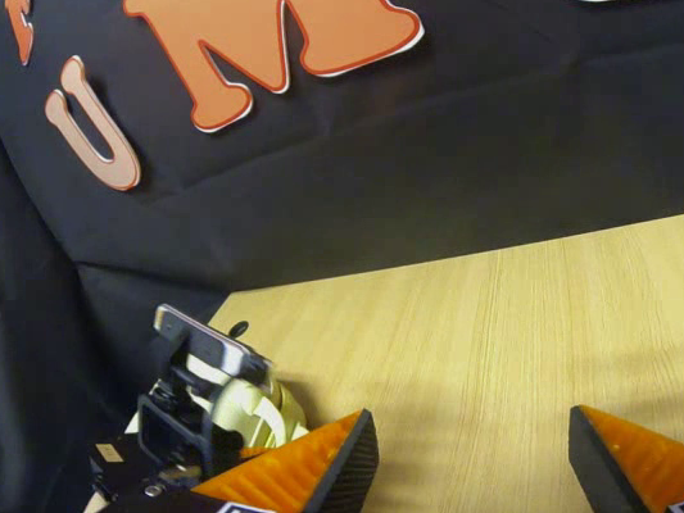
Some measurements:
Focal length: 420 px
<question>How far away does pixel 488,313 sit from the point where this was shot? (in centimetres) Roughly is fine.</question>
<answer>approximately 52 cm</answer>
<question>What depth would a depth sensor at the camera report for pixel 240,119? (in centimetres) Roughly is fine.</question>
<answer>approximately 53 cm</answer>
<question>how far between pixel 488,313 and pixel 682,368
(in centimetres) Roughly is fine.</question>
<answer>approximately 27 cm</answer>
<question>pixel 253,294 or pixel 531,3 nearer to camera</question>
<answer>pixel 531,3</answer>
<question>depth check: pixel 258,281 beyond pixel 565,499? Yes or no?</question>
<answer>yes</answer>
